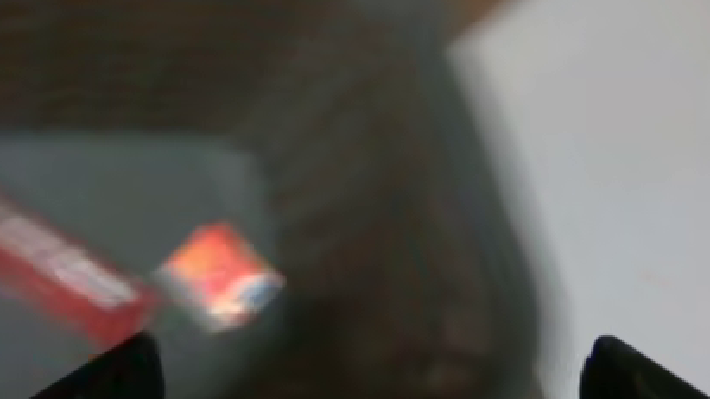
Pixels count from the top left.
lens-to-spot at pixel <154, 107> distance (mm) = 439
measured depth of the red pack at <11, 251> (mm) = 397
